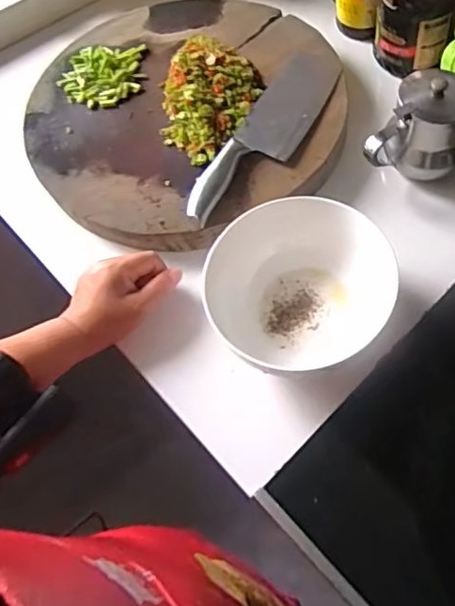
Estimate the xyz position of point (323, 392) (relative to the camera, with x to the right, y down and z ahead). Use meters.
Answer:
(0.096, 0.079, 0.535)

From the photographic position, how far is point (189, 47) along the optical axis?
0.683 m

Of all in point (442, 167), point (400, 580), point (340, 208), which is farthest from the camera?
point (400, 580)

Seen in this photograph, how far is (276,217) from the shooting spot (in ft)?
1.816

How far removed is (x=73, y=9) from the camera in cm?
83.2

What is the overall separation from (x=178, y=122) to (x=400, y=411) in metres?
0.476

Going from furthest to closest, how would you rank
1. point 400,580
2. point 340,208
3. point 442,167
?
1. point 400,580
2. point 442,167
3. point 340,208

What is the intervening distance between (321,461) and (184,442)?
2.042ft

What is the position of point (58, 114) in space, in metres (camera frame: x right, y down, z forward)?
(-0.192, -0.232, 0.701)

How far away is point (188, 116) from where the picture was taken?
63.6 cm

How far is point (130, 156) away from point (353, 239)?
0.273 meters

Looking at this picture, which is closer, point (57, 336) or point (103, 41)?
point (57, 336)

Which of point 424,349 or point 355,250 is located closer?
point 355,250

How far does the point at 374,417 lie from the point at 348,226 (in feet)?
1.114

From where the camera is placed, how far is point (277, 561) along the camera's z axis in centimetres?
122.4

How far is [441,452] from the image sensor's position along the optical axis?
73.7 centimetres

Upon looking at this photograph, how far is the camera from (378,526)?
2.480 ft

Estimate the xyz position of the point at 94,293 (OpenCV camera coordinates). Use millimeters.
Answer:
(-116, -15, 567)

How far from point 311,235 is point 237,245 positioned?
0.244ft

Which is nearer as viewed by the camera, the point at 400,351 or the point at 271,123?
the point at 271,123

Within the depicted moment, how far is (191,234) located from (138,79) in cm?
24.2

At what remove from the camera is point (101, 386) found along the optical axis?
145.8 cm

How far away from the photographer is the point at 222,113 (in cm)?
63.9
